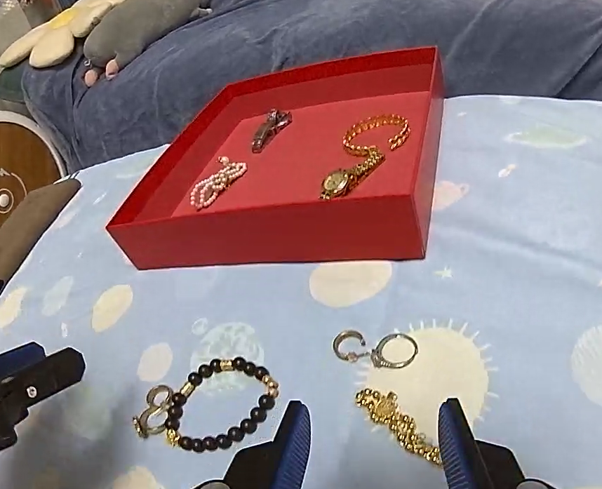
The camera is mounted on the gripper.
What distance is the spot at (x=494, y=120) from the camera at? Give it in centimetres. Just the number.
33.1
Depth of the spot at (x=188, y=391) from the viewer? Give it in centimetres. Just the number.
23.9
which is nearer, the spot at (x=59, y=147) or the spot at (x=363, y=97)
spot at (x=363, y=97)
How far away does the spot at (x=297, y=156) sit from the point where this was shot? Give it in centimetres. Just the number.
39.0
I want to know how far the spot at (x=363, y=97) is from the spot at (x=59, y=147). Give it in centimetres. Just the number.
110.3
